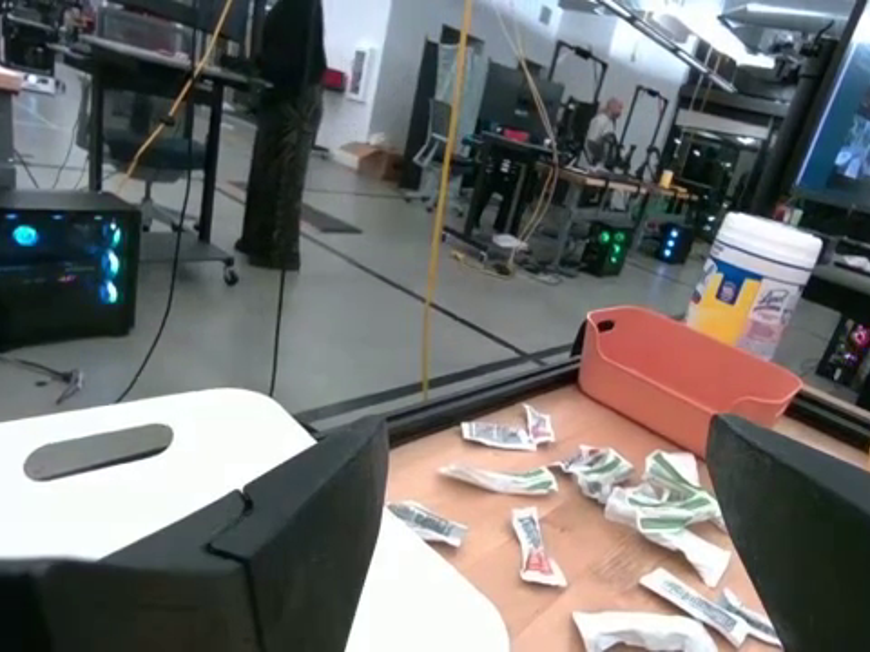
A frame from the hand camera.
<question>Quick sanity check: is the small white packet at x=660, y=582 closer than 600 mm to the end effector tips? Reply YES or NO.</question>
<answer>YES.</answer>
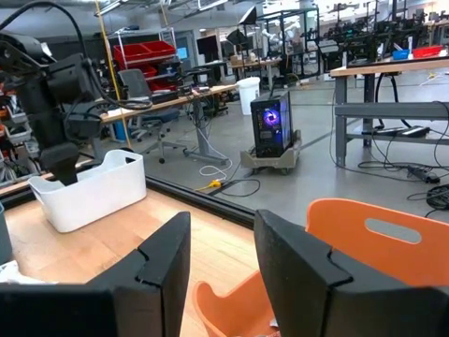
<question>Quick sanity check: is the orange bin at x=441, y=261 closer than 130 mm to the end effector tips? Reply YES or NO.</question>
<answer>NO.</answer>
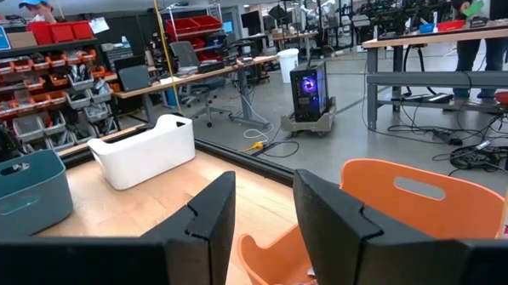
<question>Quick sanity check: is the teal bin at x=19, y=202 closer than 200 mm to the end effector tips? Reply YES or NO.</question>
<answer>NO.</answer>
